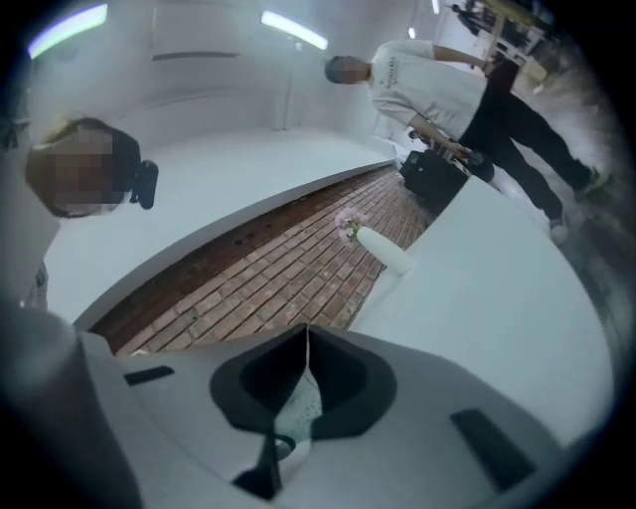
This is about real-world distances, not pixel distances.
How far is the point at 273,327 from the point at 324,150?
167.8 centimetres

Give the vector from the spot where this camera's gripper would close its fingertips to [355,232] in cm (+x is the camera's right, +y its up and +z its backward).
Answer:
(14.6, 12.5, -36.6)

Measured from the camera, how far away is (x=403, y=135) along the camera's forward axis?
298.7 centimetres

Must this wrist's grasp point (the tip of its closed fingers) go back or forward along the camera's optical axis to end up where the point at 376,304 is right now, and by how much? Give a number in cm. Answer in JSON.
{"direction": "forward", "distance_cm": 37.1}

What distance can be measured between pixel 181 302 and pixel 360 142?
3.284 meters

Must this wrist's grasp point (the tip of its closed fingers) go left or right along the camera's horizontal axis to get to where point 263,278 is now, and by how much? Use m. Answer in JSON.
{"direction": "left", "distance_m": 0.194}

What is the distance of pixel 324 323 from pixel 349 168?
127.8 centimetres

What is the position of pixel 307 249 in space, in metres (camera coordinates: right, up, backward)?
(-0.025, 0.025, -0.740)

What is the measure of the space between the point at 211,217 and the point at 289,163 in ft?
2.449

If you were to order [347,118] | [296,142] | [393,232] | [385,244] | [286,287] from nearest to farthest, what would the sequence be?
[385,244], [286,287], [393,232], [296,142], [347,118]

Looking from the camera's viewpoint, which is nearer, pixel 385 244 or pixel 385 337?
pixel 385 337

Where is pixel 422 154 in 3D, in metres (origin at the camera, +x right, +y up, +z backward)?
(1.187, 1.073, -1.218)

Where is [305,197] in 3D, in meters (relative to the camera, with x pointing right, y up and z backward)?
(-0.049, 0.398, -1.006)

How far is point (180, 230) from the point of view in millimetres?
478

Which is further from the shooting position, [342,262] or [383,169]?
[383,169]

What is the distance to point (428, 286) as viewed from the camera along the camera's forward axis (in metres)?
0.259

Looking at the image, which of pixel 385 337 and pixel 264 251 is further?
pixel 264 251

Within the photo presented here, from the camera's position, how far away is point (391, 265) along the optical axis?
0.446 meters

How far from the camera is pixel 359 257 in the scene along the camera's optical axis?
78.0 centimetres

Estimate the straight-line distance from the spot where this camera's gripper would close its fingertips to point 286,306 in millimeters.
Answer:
475

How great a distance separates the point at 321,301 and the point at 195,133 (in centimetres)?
219.7

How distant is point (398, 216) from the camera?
1191mm

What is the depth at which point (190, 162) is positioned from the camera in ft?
2.650

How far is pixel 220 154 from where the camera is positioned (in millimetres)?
944

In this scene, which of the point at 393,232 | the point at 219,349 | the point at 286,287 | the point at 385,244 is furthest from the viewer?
the point at 393,232

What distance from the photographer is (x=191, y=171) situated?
0.736 meters

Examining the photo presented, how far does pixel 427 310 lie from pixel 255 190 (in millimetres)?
833
